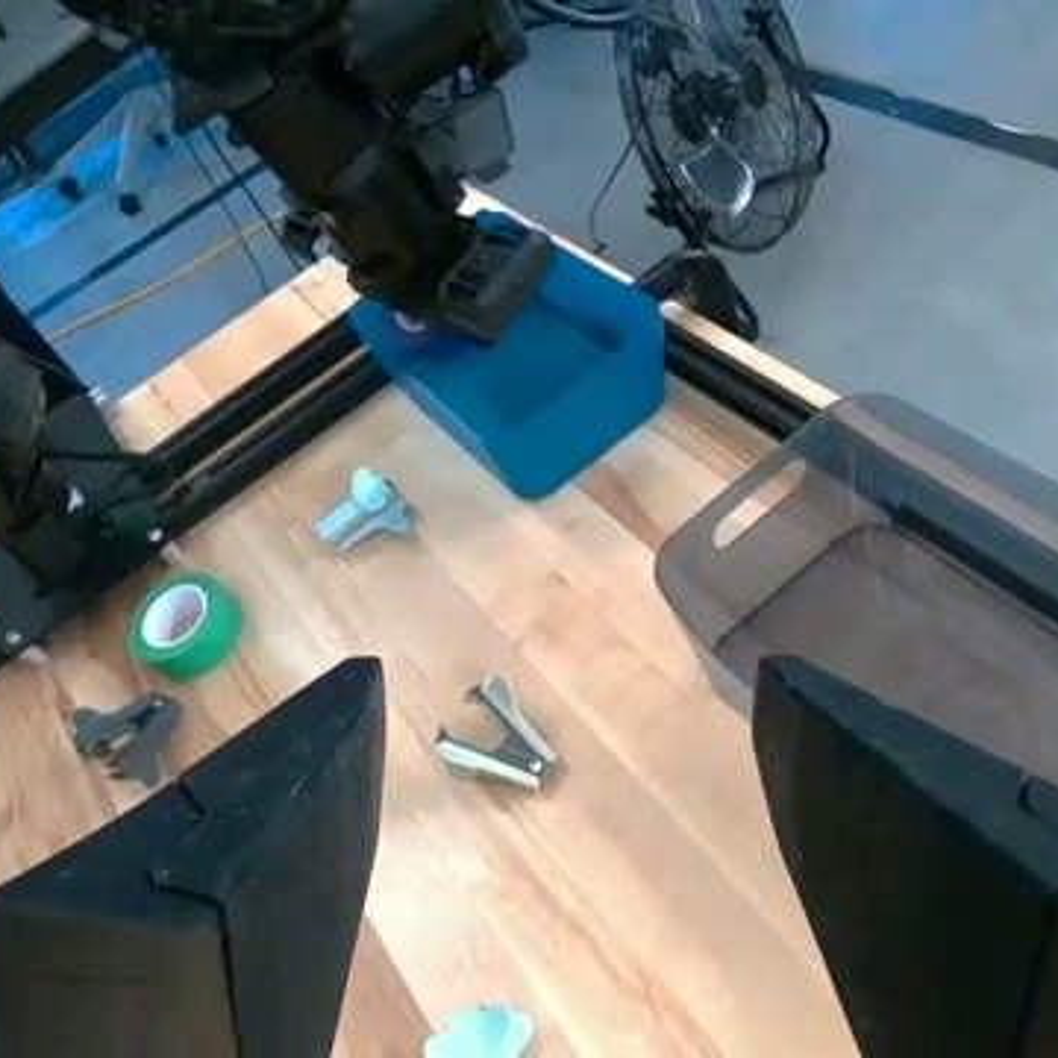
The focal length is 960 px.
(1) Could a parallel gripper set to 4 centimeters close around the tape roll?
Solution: no
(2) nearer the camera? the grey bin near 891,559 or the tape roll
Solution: the grey bin
